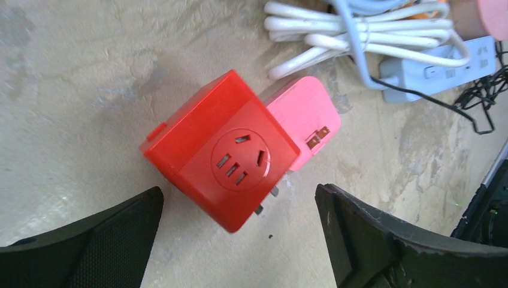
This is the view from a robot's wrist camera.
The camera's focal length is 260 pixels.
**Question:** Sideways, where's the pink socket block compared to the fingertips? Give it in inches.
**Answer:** 1.6 inches right

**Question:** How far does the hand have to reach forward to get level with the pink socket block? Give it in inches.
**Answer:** about 2.7 inches

